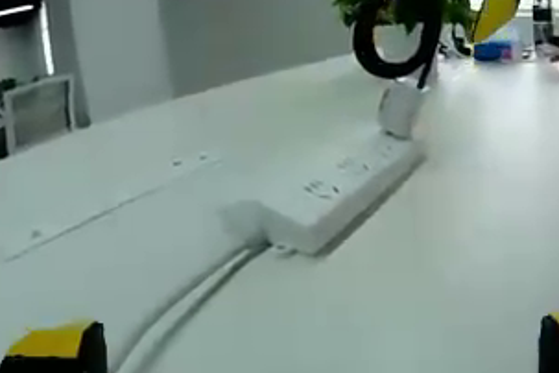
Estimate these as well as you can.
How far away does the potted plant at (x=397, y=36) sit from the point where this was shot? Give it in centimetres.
87.1 cm, roughly.
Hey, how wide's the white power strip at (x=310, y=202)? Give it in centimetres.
My estimate is 5.7 cm.
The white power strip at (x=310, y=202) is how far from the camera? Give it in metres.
The white power strip at (x=310, y=202) sits about 0.258 m away.
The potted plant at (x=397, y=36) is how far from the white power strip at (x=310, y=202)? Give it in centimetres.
Somewhere around 70.6 cm.
